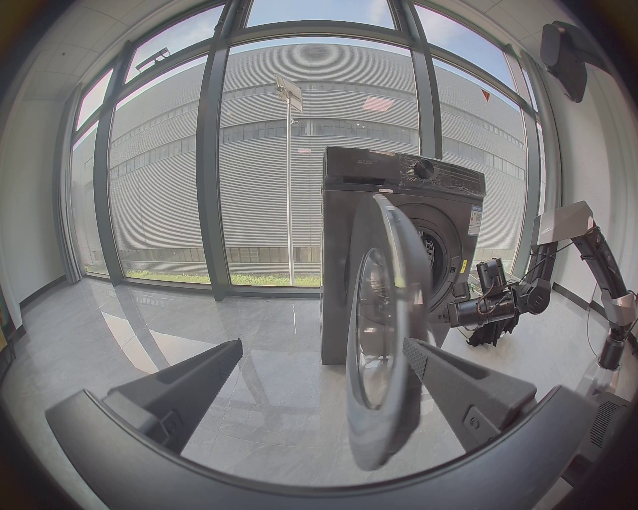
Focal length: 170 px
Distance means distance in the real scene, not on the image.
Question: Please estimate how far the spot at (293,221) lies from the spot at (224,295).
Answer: 71.5 cm

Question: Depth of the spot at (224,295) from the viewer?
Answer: 113.6 cm

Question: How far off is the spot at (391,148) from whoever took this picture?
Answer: 92.8 cm

